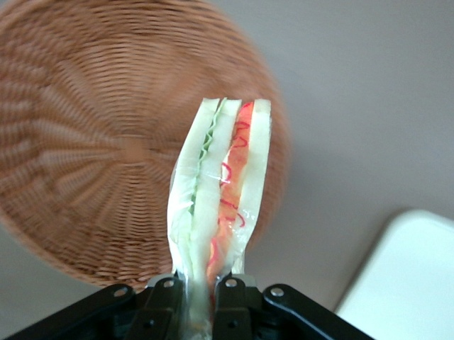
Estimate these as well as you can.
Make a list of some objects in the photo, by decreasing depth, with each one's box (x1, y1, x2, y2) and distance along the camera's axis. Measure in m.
1. white plastic board: [338, 210, 454, 340], 0.343 m
2. brown wicker basket: [0, 0, 289, 288], 0.278 m

